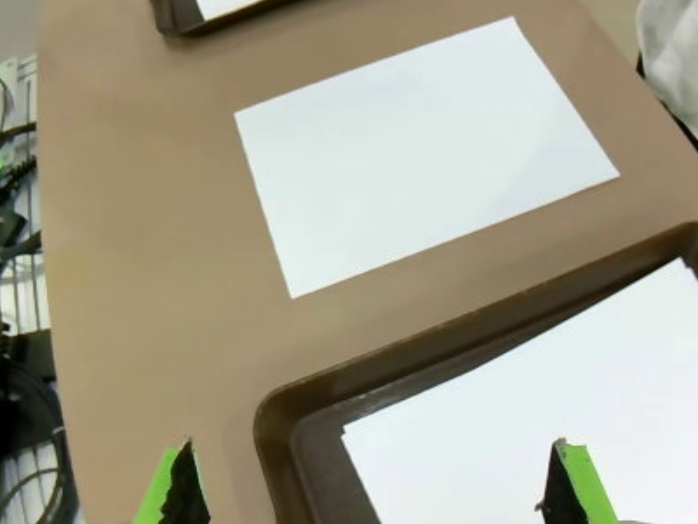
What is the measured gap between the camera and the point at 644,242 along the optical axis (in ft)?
1.461

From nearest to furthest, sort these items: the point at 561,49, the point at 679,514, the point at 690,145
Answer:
the point at 679,514, the point at 690,145, the point at 561,49

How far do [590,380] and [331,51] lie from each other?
40.2cm

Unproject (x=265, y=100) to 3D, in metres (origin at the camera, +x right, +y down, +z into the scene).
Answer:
(-0.082, -0.158, 0.597)

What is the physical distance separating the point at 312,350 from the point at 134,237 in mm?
203

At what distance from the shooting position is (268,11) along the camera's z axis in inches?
25.73

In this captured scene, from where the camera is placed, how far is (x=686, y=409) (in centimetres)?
40.4

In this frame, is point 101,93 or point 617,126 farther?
point 101,93

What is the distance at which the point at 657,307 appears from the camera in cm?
44.2

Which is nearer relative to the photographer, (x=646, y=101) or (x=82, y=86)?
(x=646, y=101)

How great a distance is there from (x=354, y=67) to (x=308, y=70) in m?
0.046

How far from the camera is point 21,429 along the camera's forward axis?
628 millimetres

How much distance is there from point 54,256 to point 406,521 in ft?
1.309

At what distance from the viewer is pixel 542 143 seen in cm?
52.8

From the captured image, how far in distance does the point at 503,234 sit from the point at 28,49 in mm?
2209

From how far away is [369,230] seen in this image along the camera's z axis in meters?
0.515

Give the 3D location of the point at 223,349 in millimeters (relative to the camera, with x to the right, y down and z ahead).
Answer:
(-100, 69, 490)

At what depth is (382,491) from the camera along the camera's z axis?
1.370 ft

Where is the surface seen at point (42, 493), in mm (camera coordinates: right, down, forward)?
(-338, 252, 602)

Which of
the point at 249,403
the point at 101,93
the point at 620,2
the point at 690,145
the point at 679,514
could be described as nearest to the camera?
the point at 679,514

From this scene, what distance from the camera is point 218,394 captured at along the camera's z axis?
475mm

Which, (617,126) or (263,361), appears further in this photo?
(617,126)

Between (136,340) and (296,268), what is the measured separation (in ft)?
0.488
